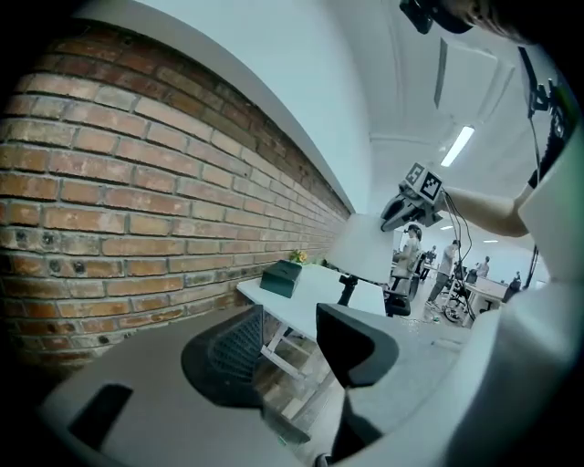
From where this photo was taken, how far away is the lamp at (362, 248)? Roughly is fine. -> 36 centimeters
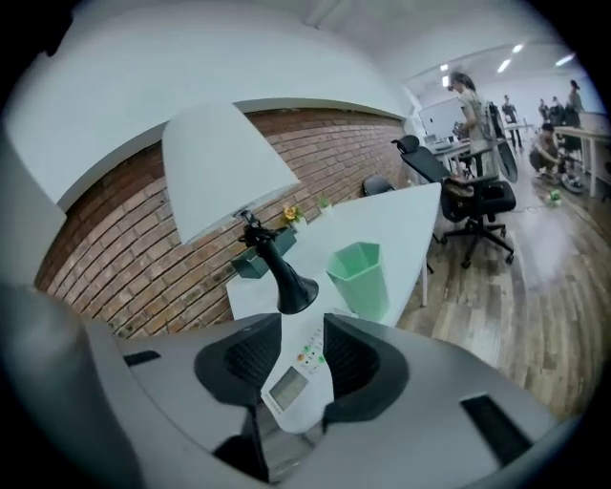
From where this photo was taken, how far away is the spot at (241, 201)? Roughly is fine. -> 14 centimeters
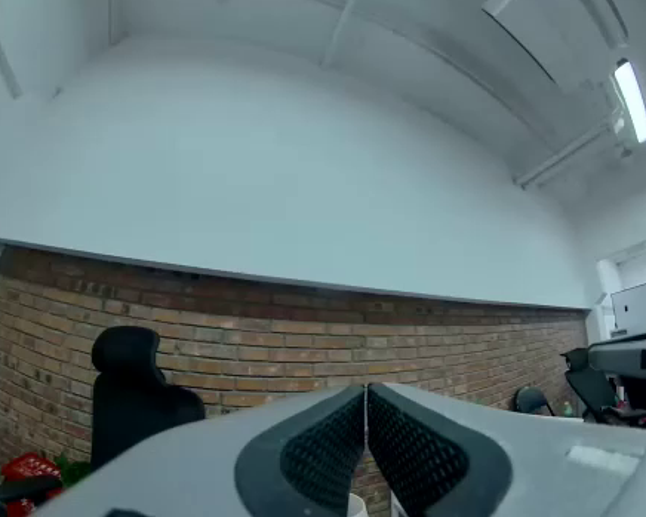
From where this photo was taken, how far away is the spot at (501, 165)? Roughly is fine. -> 185 centimeters
